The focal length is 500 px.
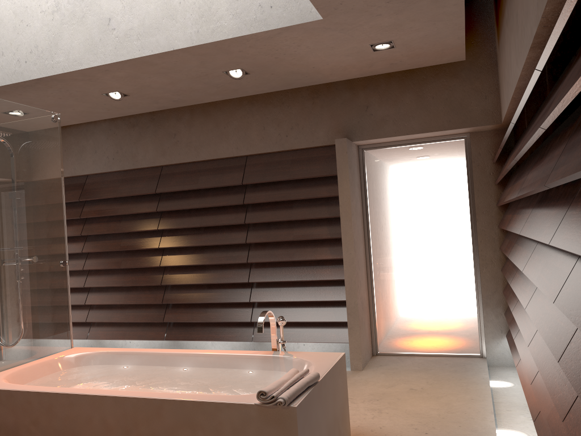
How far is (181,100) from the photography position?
4641 mm

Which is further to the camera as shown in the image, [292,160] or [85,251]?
[85,251]

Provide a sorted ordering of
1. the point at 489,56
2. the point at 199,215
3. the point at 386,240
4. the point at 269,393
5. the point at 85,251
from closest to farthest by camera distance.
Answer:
the point at 269,393
the point at 489,56
the point at 386,240
the point at 199,215
the point at 85,251

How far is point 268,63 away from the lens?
12.4ft

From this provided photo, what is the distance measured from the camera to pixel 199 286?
16.7 ft

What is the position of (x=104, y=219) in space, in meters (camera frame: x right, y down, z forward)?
(-2.03, 0.02, 5.49)

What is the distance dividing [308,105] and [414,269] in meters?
1.82

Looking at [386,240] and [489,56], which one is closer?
[489,56]

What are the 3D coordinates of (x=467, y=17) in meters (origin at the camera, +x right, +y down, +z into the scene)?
(1.49, -1.69, 4.24)

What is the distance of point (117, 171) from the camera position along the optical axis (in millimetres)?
5476

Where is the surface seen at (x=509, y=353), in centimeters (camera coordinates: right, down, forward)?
(190, 118, 437)

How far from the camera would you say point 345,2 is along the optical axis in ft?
9.28

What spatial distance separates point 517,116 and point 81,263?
186 inches

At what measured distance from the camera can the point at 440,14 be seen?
3.08m

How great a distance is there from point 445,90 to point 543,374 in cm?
285

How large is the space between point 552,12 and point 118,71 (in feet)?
9.62

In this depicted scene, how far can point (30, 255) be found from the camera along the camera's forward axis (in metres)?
3.34

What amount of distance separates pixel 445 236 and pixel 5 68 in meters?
3.90

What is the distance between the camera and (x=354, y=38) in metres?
3.39

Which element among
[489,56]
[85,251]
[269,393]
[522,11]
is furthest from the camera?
[85,251]

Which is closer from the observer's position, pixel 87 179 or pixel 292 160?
pixel 292 160

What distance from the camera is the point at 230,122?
4.98 m

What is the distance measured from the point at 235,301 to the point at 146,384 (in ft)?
6.64
